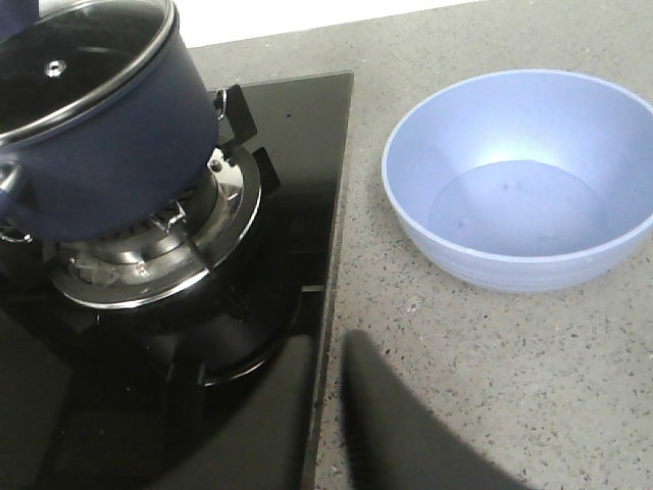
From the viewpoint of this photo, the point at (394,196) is 0.270 m away.
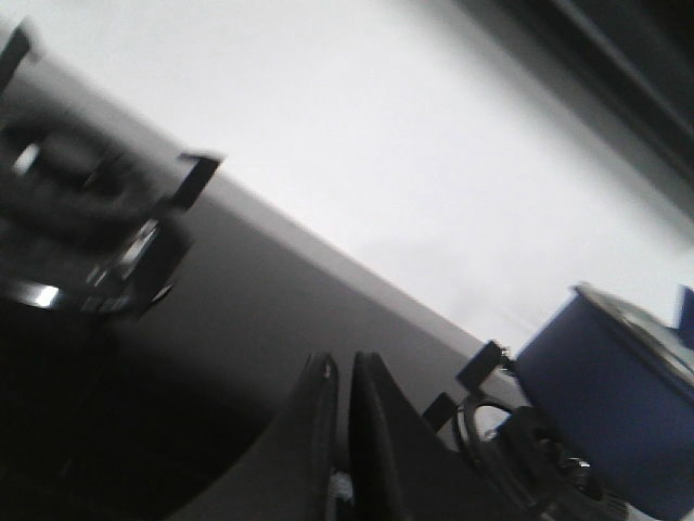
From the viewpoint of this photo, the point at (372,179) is 0.599 m away.
